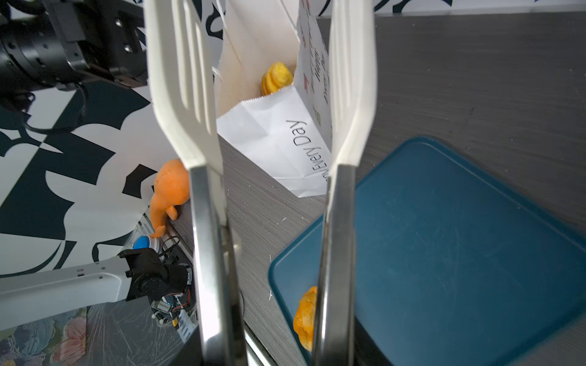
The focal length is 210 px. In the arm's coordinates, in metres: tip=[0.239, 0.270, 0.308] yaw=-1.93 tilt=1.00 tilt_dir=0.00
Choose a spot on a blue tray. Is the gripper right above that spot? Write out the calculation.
Blue tray: at (471, 266)
Spot straight below the gripper: (277, 302)
Offset right in the image ≈ 0.138 m
Offset up in the image ≈ 0.029 m
Image right, in the arm's axes = (cos(yaw), sin(yaw)) = (cos(-1.93), sin(-1.93)) = (-0.352, -0.936)
Image up, in the arm's axes = (-sin(yaw), cos(yaw)) = (0.936, -0.352)
Move = offset right × image right + offset up × image up = 0.138 × (-0.352, -0.936) + 0.029 × (0.936, -0.352) = (-0.021, -0.139) m
Target = tip + move = (0.239, 0.270) + (-0.021, -0.139) = (0.218, 0.131) m
Distance to move = √((-0.021)² + (-0.139)²) = 0.141 m
Lined up (within 0.02 m)? 0.141 ≥ 0.02, so no
